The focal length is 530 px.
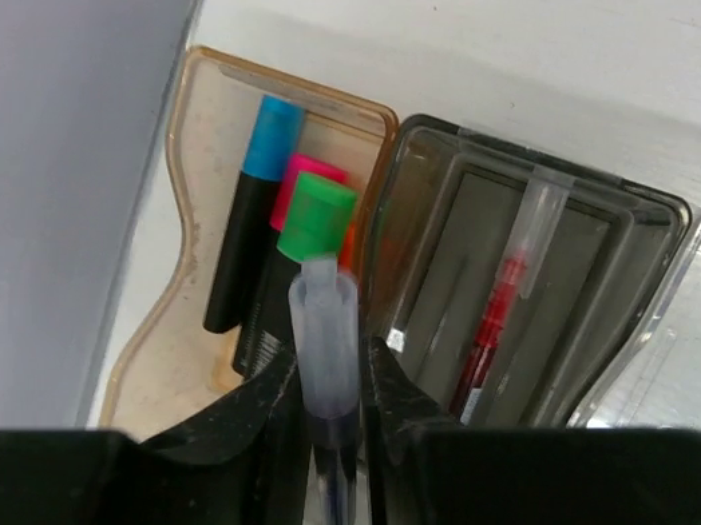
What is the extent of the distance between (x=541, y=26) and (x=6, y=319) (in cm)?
29.3

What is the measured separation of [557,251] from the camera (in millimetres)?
198

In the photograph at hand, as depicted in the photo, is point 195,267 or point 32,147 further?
point 32,147

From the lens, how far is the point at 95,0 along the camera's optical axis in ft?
0.821

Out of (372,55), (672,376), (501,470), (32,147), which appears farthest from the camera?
(32,147)

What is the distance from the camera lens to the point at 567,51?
0.194 metres

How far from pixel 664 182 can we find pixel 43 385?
1.138 ft

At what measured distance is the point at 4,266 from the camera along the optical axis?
266mm

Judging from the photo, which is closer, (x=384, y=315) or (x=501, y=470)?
(x=501, y=470)

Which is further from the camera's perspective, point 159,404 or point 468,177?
point 159,404

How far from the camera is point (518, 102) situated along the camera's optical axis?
0.201 meters

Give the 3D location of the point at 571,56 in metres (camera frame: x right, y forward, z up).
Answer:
(0.081, 0.193, 0.075)

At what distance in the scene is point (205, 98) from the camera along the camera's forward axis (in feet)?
0.627

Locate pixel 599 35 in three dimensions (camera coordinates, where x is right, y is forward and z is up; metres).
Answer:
(0.089, 0.189, 0.081)

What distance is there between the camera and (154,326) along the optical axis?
0.217 meters

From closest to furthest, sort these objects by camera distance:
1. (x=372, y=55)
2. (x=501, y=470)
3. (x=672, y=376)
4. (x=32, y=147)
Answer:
(x=501, y=470), (x=672, y=376), (x=372, y=55), (x=32, y=147)

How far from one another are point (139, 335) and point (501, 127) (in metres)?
0.165

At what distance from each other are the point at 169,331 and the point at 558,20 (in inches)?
7.78

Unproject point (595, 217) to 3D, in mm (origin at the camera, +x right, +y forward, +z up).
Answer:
(90, 191, 17)

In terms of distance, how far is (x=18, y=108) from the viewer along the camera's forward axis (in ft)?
0.786

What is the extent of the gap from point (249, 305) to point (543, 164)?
14.2cm

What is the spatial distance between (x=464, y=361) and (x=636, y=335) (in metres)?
0.087

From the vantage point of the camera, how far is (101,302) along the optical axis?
0.321m
